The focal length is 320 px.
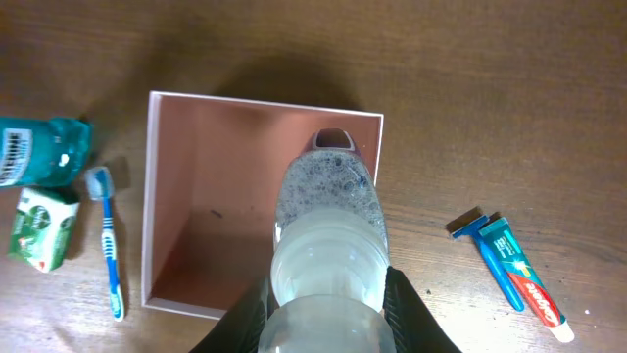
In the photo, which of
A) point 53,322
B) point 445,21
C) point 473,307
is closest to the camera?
point 445,21

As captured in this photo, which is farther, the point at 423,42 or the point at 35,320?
the point at 35,320

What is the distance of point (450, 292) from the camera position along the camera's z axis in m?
0.355

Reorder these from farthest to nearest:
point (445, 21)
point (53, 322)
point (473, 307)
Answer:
point (53, 322) → point (473, 307) → point (445, 21)

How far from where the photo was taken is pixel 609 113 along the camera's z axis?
323mm

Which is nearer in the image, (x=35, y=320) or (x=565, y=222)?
(x=565, y=222)

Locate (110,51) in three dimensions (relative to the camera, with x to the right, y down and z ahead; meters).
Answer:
(-0.228, -0.141, 0.358)

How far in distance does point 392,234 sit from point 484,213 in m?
0.101

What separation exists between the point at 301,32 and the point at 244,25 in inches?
2.47

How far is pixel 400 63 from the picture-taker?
1.096 feet

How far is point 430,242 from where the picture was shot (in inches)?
13.82

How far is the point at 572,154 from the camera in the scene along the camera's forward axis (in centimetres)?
32.9

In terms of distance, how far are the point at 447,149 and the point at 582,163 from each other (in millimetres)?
140

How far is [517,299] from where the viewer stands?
13.38 inches

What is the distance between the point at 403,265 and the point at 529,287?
0.129 m

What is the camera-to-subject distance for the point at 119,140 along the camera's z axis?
36.8cm

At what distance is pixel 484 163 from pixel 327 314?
32.7cm

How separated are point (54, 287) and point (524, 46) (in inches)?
23.97

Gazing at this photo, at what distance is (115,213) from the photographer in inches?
14.84

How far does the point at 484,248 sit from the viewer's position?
1.087 ft

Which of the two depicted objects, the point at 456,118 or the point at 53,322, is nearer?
the point at 456,118

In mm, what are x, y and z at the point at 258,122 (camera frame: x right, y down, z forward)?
(-58, -59, 351)

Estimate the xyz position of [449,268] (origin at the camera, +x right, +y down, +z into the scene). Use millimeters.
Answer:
(154, 103, 352)
